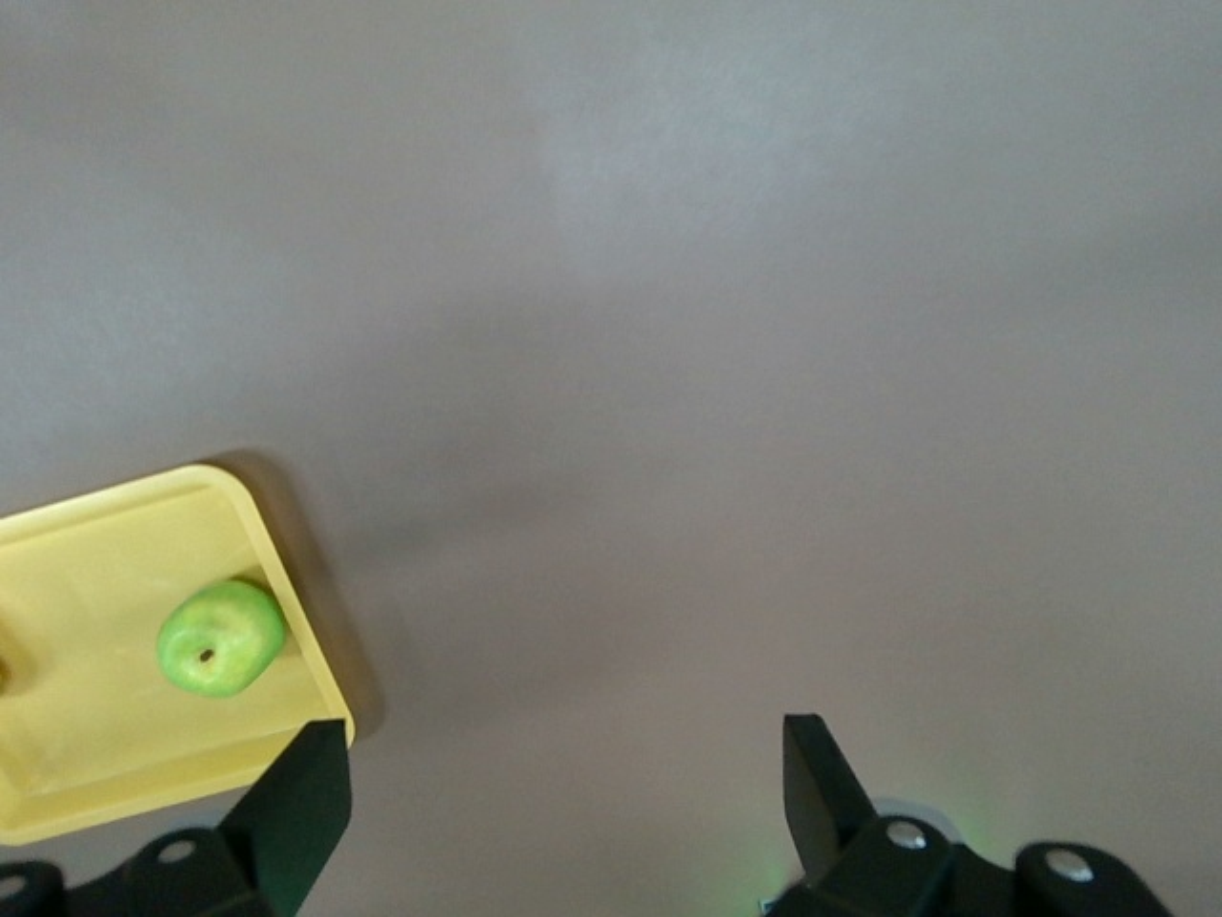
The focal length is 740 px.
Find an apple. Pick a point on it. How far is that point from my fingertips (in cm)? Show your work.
Where the fingertips would meet: pixel (566, 730), depth: about 16.4 cm
Apple: pixel (220, 637), depth: about 51.3 cm
Ahead = object depth - fingertip depth = 51.3 - 16.4 = 34.9 cm
Right of the fingertips: about -26.5 cm
Down from the fingertips: about 6.3 cm
Straight-line distance = sqrt(ahead^2 + right^2 + down^2) = sqrt(34.9^2 + (-26.5)^2 + 6.3^2) = 44.3 cm
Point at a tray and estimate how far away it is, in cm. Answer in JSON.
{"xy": [96, 575], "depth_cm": 56.5}
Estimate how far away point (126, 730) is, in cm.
60.8
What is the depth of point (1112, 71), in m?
0.490
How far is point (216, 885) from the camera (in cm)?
9.5
